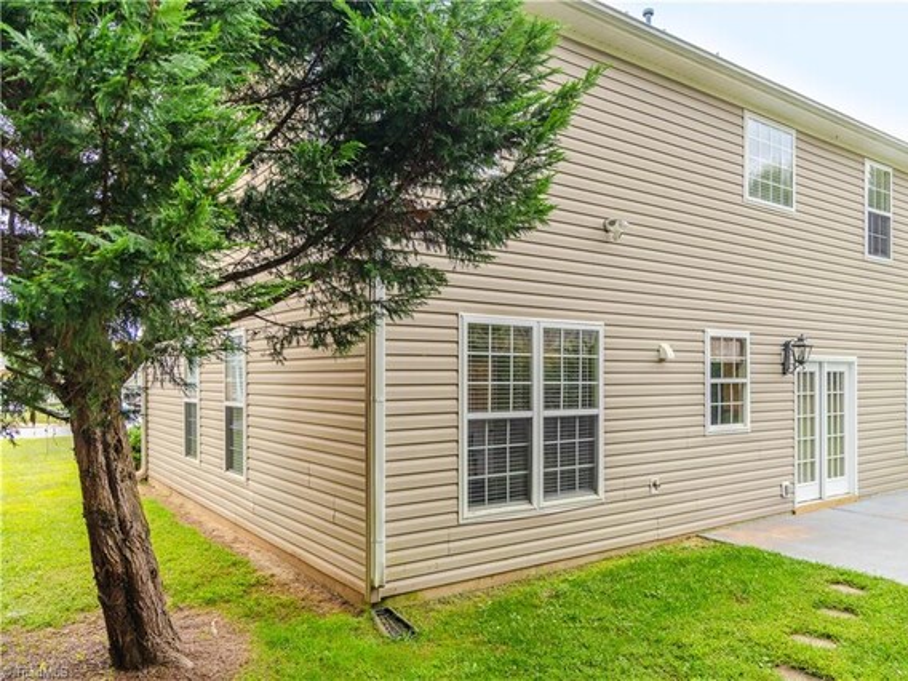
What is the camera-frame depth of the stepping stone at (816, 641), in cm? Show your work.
Edges: (791, 637), (836, 645)
Real span across the view ≈ 31.4 cm
Span in the image = √((836 − 791)² + (645 − 637)²) = 46 px
Focal length ≈ 610 px
Distance from the camera = focal length × real span ÷ span in the image = 610 × 31.4 ÷ 46 = 416.4 cm
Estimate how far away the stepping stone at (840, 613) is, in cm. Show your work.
Edges: (817, 610), (857, 616)
Real span across the view ≈ 30.2 cm
Span in the image = √((857 − 817)² + (616 − 610)²) = 40 px
Distance from the camera = focal length × real span ÷ span in the image = 610 × 30.2 ÷ 40 = 460.6 cm
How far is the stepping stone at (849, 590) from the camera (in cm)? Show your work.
Edges: (830, 583), (863, 595)
Real span across the view ≈ 29.3 cm
Span in the image = √((863 − 830)² + (595 − 583)²) = 35 px
Distance from the camera = focal length × real span ÷ span in the image = 610 × 29.3 ÷ 35 = 510.7 cm
